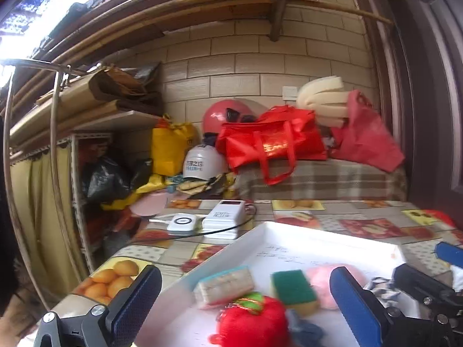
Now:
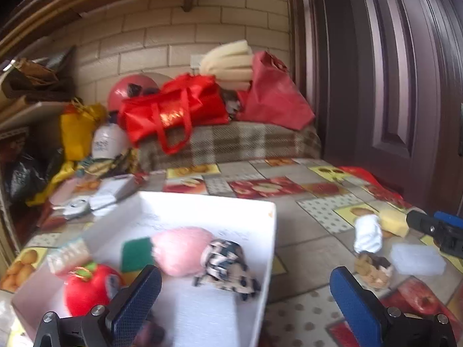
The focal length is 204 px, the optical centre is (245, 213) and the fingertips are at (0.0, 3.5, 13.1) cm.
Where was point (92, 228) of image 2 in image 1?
[223, 253]
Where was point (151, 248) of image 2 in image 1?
[308, 282]
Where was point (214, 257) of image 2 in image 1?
[385, 292]
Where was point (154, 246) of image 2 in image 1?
[312, 280]
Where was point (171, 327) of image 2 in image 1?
out of view
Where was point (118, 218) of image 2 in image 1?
[246, 246]
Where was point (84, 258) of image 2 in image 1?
[247, 289]
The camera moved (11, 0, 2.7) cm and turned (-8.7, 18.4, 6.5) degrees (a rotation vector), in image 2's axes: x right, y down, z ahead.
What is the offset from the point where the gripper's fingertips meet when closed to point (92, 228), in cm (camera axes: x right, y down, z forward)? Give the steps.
Same point in image 1: (223, 253)
Lens distortion: too large to triangulate
Depth by eye ≈ 23.5 cm
Right of the camera ≈ -22.0 cm
Down from the camera ≈ 2.2 cm
From the fingertips = (right, down, depth) - fingertips = (-22.0, 2.2, 23.5) - (0.0, 3.5, 13.1) = (-22.0, -1.3, 10.4) cm
Between the fingers? no
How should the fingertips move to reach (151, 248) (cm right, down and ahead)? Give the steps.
Same point in image 1: (308, 282)
Lens distortion: too large to triangulate
Depth by eye ≈ 21.0 cm
Right of the camera ≈ -10.6 cm
Down from the camera ≈ 4.0 cm
From the fingertips = (right, down, depth) - fingertips = (-10.6, 4.0, 21.0) - (0.0, 3.5, 13.1) = (-10.6, 0.5, 7.9) cm
Between the fingers? no
